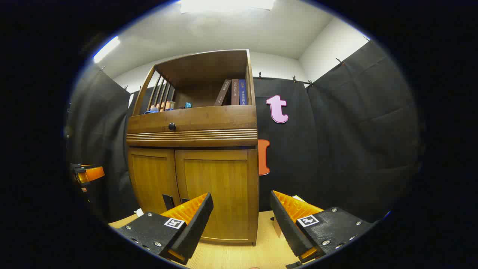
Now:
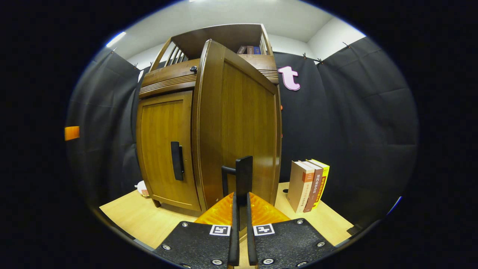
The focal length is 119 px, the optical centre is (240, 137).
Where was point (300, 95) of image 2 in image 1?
[288, 127]
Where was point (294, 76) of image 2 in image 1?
[282, 106]
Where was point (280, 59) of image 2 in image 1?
[269, 87]
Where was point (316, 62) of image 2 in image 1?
[306, 86]
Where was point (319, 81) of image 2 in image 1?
[309, 108]
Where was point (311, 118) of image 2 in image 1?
[299, 150]
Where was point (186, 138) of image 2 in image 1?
[175, 192]
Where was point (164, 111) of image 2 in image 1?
[151, 164]
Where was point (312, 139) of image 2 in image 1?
[300, 171]
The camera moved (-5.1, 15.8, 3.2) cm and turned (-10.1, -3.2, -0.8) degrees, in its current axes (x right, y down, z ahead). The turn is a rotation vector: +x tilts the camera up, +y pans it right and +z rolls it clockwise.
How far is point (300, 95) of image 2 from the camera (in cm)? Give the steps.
Match in image 1: (288, 127)
Lens distortion: too large to triangulate
Estimated depth ~ 89.2 cm
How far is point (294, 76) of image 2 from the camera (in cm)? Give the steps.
Match in image 1: (282, 106)
Lens distortion: too large to triangulate
Estimated depth ~ 89.7 cm
